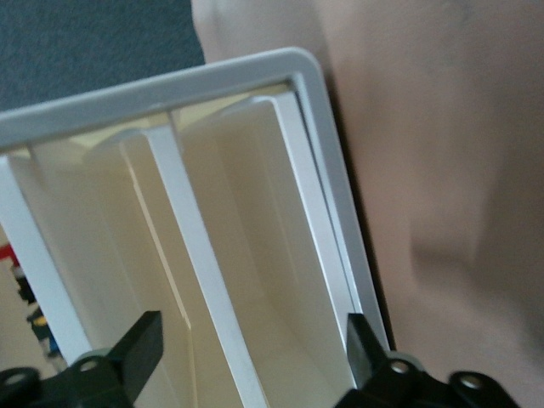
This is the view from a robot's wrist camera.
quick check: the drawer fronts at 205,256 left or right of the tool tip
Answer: left
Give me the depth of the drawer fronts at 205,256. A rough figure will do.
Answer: 17 cm
